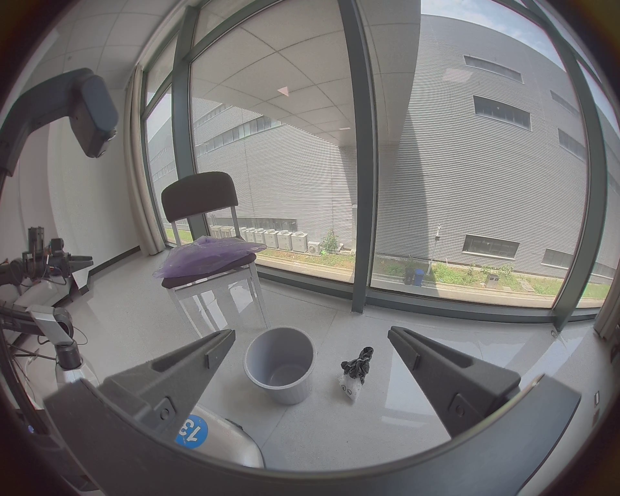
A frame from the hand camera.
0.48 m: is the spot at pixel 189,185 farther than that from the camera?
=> yes
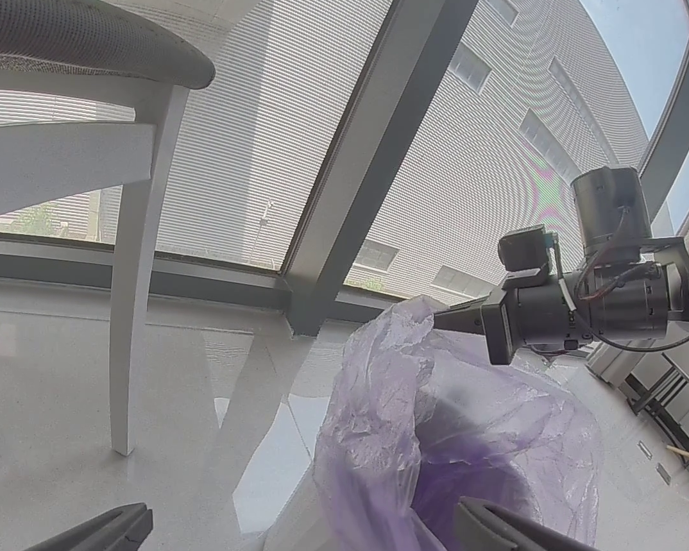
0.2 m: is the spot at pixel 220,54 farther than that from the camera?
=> yes
